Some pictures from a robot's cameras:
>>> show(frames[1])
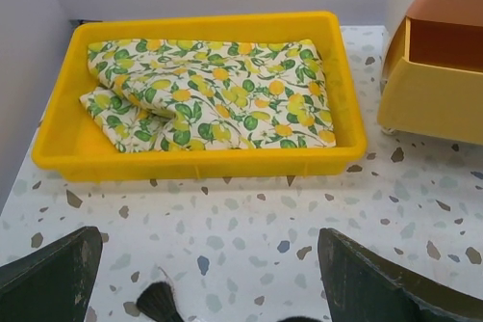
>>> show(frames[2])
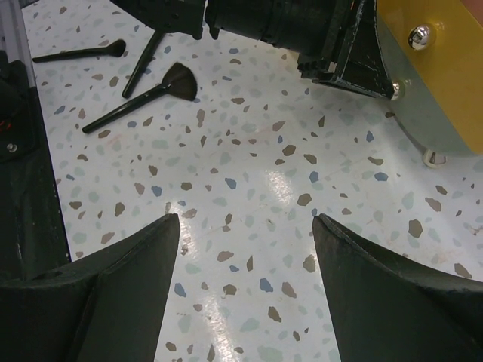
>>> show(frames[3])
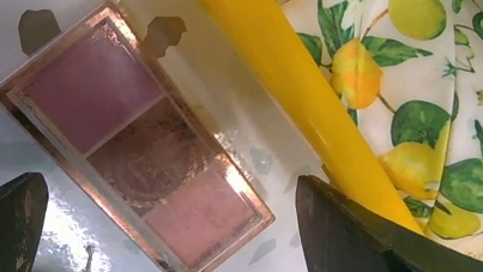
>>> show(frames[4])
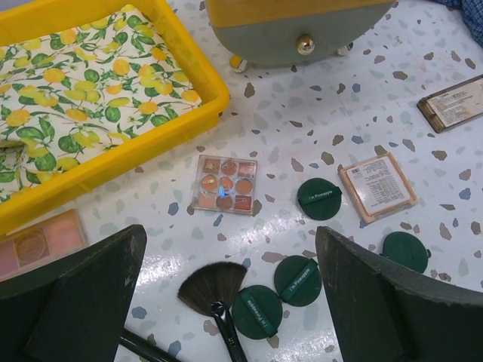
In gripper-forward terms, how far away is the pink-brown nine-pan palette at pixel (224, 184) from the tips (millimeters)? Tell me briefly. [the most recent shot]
Estimated 149 millimeters.
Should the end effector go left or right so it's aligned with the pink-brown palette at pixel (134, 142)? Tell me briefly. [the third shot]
Hmm, left.
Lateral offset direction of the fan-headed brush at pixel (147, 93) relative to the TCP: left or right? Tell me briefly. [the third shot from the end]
Confirmed: left.
